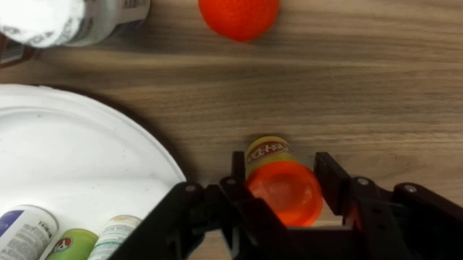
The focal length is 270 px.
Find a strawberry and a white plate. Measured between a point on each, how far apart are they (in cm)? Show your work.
Strawberry: at (240, 18), depth ≈ 13.2 cm
White plate: at (90, 151), depth ≈ 21.6 cm
Offset across the image ≈ 14.0 cm
Depth offset = 21.6 - 13.2 = 8.4 cm
Total distance = √(offset across the image² + depth offset²) = √(14.0² + 8.4²) = 16.3 cm
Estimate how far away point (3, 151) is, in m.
0.213
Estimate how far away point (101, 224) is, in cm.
25.5
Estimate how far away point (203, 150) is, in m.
0.221
